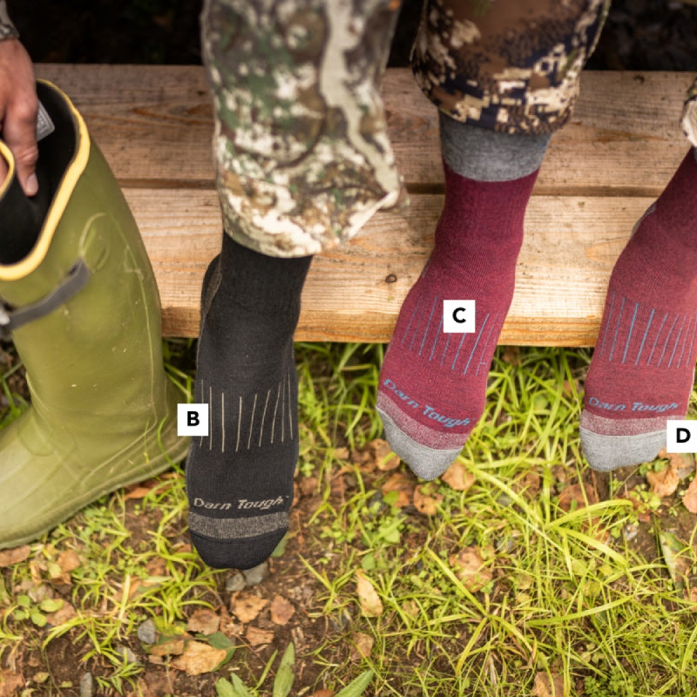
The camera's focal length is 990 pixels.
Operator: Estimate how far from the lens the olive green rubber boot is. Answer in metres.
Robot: 0.842 m
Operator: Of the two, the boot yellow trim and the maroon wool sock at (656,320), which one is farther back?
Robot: the maroon wool sock
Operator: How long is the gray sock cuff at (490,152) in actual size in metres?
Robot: 0.089 m
